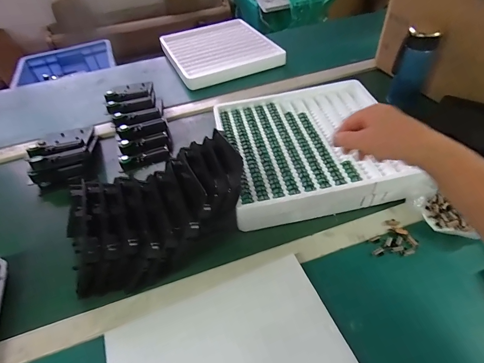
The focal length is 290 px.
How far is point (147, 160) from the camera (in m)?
0.60
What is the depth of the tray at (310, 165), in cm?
55.9
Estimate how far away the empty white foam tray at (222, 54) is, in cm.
88.9
